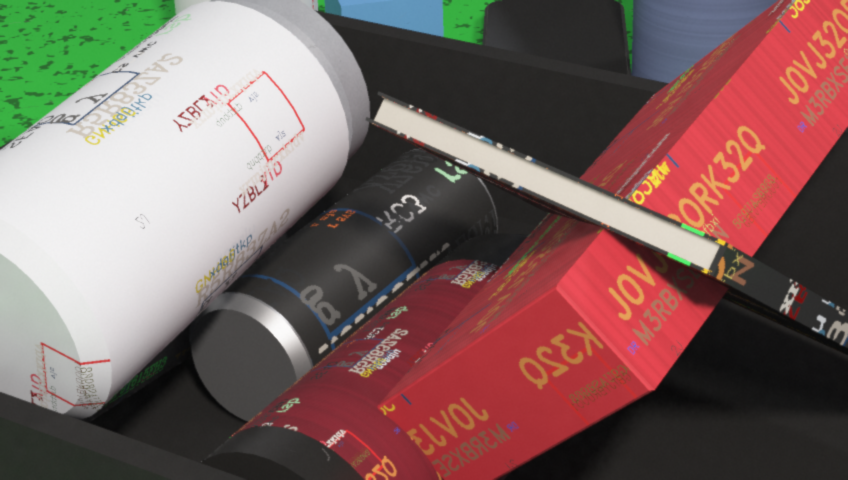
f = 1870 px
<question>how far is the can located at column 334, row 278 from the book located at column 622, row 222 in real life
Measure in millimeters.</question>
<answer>177 millimeters</answer>
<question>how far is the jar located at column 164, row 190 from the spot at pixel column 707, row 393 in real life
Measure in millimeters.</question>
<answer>219 millimeters</answer>
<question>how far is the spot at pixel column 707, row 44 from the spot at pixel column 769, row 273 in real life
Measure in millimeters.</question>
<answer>370 millimeters</answer>
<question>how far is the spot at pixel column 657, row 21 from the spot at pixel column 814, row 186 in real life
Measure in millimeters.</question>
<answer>182 millimeters</answer>
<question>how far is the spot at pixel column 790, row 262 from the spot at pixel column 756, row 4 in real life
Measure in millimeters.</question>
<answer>168 millimeters</answer>
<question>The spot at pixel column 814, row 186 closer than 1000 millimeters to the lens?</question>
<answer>yes</answer>
